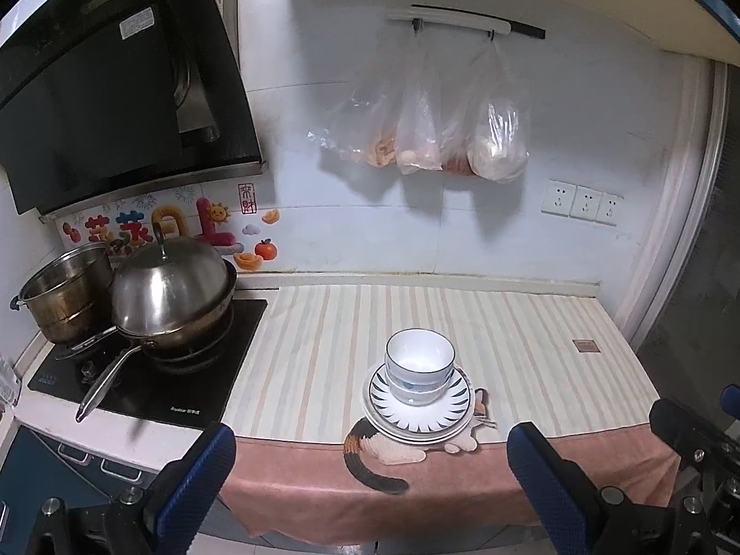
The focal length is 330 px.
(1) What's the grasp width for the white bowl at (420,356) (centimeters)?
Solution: 11.2 centimetres
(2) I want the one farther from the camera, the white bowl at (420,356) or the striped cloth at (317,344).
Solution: The striped cloth
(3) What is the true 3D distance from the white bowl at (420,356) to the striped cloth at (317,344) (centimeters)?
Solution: 25.3 centimetres
